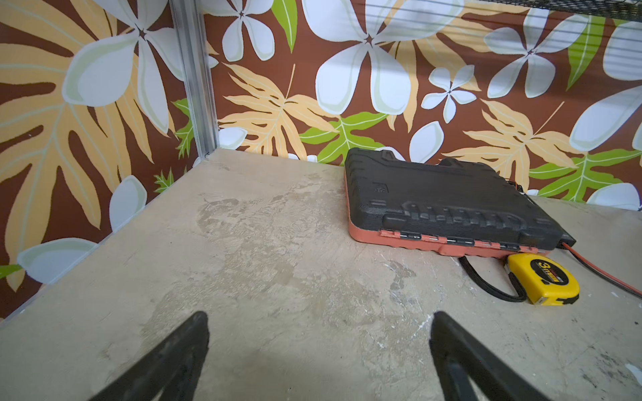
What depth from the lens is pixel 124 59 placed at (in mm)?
310

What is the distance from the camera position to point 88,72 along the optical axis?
0.882 ft

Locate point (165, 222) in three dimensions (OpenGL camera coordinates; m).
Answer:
(-0.204, -0.030, -0.298)

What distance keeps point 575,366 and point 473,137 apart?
0.376 meters

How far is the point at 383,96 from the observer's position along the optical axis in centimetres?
44.5

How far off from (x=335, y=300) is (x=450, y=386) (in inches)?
6.32

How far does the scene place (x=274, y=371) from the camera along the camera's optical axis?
0.592 ft

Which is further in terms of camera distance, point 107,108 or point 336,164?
point 336,164

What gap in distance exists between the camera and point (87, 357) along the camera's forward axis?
0.575ft

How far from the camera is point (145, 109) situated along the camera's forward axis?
358 mm

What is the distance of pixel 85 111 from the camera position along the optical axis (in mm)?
272

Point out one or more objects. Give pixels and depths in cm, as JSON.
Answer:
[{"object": "case", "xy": [452, 208], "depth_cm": 28.5}]

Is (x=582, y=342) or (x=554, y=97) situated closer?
(x=582, y=342)

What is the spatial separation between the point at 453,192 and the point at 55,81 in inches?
19.37

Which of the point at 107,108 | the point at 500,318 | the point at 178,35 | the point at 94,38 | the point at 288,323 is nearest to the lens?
the point at 288,323

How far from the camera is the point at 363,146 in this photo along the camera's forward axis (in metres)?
0.500

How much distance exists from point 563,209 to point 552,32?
297 millimetres

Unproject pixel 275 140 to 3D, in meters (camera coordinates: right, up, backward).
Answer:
(-0.102, 0.124, -0.515)
